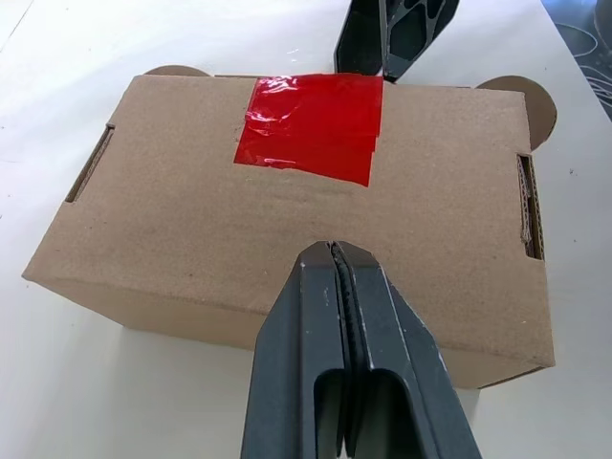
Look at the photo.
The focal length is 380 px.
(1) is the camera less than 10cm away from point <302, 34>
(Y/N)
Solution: N
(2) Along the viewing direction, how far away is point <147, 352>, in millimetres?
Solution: 144mm
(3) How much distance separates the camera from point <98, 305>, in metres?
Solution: 0.137m
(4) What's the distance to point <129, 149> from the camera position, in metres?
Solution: 0.132m
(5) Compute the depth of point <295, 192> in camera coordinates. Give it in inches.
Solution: 4.6in
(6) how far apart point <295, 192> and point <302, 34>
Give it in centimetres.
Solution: 17.5cm
